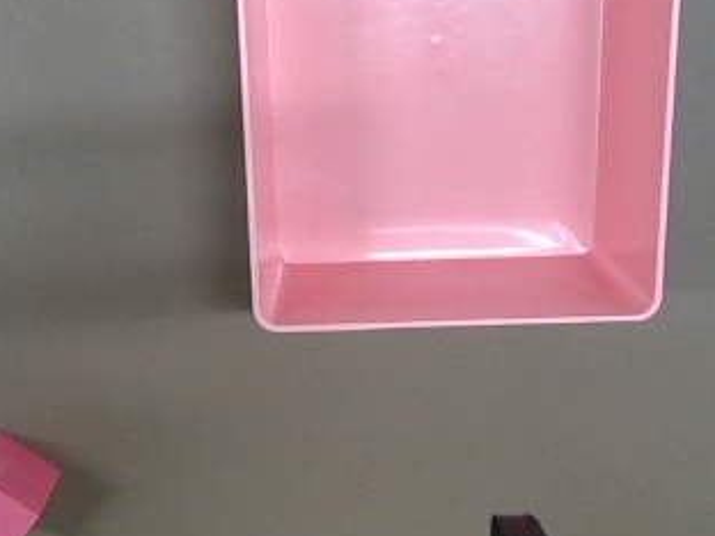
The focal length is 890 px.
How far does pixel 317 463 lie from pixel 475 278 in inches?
7.61

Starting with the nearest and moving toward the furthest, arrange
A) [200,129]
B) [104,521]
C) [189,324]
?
[200,129] < [189,324] < [104,521]

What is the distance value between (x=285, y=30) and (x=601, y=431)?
0.370 metres

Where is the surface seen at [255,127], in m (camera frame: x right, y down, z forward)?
(-0.061, -0.083, 0.516)

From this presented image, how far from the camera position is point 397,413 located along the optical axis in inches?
26.13

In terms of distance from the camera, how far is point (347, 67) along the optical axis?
0.581m

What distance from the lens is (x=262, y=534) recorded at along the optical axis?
2.273ft

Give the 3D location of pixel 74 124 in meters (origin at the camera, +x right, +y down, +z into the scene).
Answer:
(-0.192, -0.097, 0.584)

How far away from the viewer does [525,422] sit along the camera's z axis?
670mm

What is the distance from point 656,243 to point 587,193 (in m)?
0.095

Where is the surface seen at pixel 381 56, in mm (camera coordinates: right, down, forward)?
(15, -140, 579)

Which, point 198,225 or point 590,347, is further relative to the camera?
point 590,347

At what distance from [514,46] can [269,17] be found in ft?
0.529

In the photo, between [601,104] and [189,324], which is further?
[189,324]

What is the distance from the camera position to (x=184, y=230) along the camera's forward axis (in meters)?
0.612

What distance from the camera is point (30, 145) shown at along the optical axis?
58.8 centimetres

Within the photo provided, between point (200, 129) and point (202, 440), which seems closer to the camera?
point (200, 129)

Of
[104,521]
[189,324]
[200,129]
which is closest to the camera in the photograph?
[200,129]

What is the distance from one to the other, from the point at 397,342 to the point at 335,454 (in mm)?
101

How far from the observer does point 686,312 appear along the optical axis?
64.7 cm

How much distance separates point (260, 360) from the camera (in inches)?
25.42

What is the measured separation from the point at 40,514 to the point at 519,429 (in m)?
0.370

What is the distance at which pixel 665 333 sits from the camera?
0.651 meters
